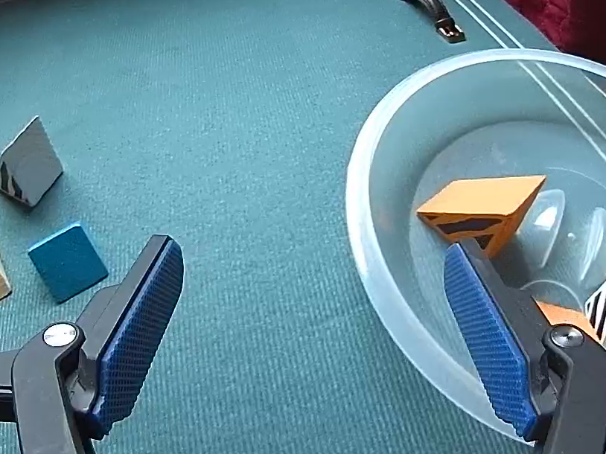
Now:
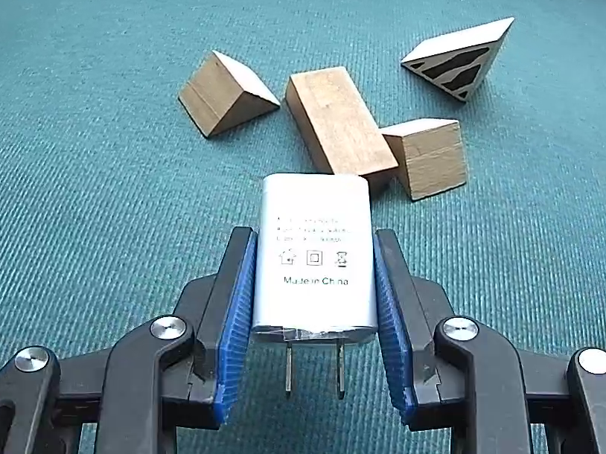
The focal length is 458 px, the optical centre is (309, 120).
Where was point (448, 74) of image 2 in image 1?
[10, 186]
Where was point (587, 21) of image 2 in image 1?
[243, 40]
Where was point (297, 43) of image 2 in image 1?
out of view
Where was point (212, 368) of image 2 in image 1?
on the gripper
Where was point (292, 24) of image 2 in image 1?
out of view
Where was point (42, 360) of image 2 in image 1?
on the gripper
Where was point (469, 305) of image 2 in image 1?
out of view
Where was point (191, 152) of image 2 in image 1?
out of view
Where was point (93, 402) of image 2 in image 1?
on the gripper
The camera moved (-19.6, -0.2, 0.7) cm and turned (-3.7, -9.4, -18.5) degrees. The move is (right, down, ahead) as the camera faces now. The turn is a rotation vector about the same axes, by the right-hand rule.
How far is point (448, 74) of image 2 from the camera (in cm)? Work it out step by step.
Match in image 1: (10, 186)
Lens distortion: too large to triangulate
Depth by eye: about 22.4 cm
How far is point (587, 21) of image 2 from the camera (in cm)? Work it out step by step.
Match in image 1: (243, 40)
Lens distortion: too large to triangulate
Depth by eye: about 31.4 cm
